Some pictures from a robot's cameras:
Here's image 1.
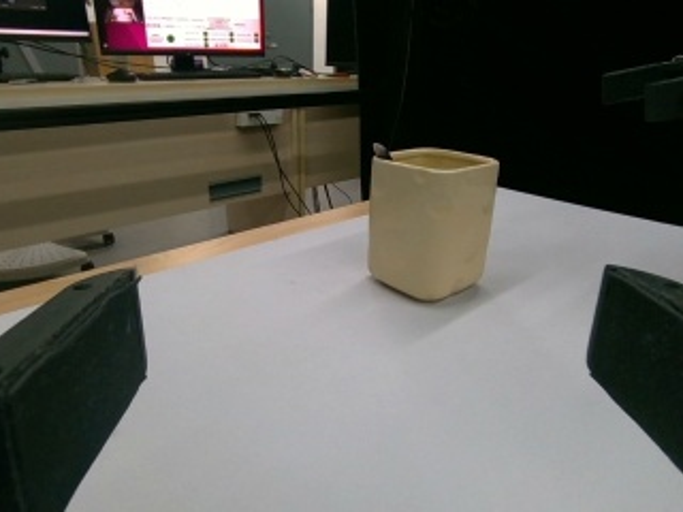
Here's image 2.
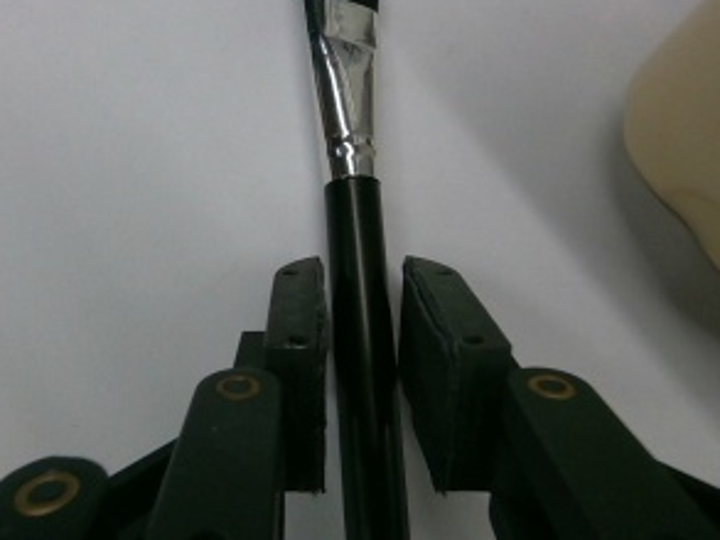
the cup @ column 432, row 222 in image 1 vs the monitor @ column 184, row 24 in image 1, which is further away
the monitor

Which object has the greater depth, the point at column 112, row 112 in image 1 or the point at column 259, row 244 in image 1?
the point at column 112, row 112 in image 1

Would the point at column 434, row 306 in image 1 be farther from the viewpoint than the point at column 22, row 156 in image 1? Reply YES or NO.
NO

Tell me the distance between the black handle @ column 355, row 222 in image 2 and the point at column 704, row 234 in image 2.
2.9 in

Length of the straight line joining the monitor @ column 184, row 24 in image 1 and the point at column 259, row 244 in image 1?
59.7 in

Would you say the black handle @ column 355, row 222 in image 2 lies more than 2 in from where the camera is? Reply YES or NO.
YES

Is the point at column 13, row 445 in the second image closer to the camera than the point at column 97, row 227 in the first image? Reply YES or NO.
YES

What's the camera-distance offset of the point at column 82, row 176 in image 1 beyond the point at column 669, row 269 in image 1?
33.1 in

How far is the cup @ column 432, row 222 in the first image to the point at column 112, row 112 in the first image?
37.0 in

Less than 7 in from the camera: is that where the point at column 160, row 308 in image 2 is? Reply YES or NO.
YES

